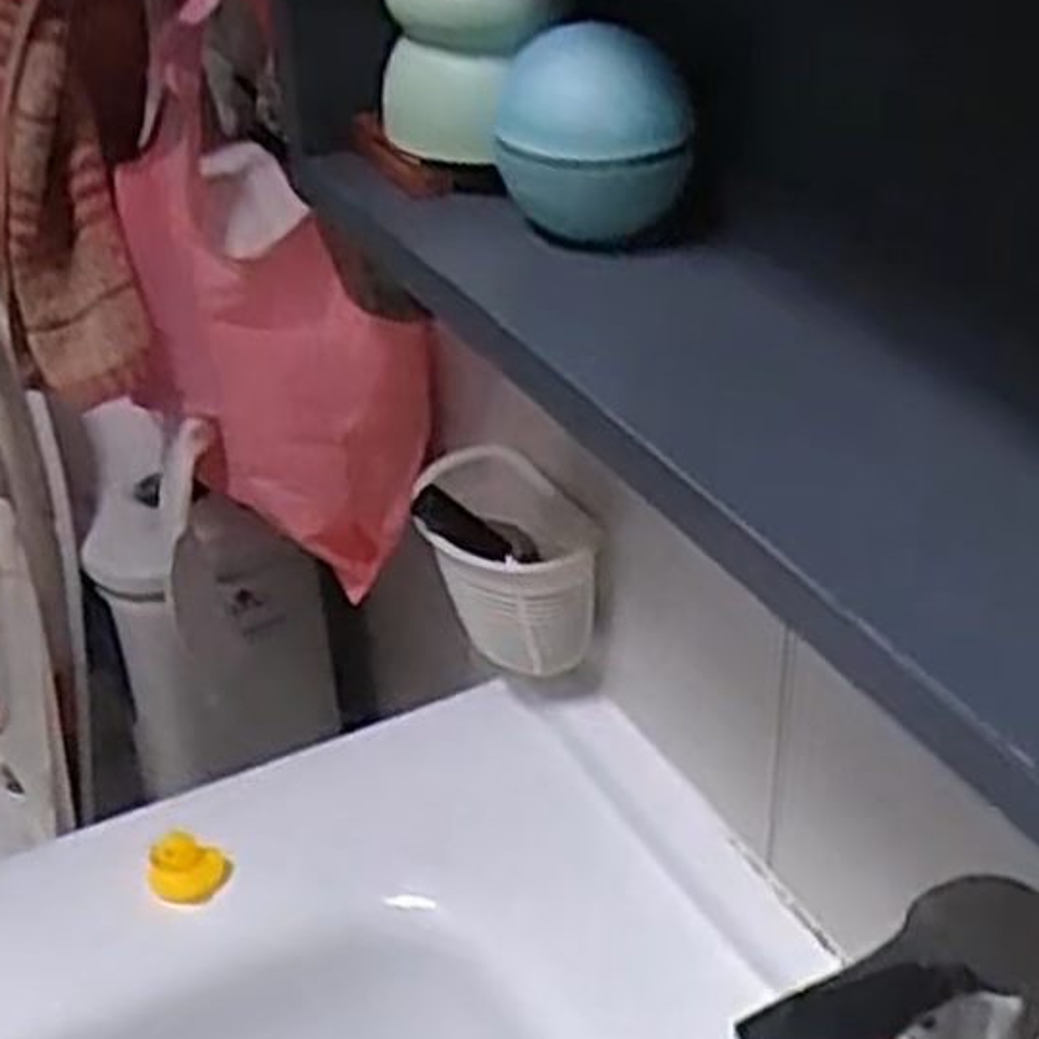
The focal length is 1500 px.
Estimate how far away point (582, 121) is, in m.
0.480
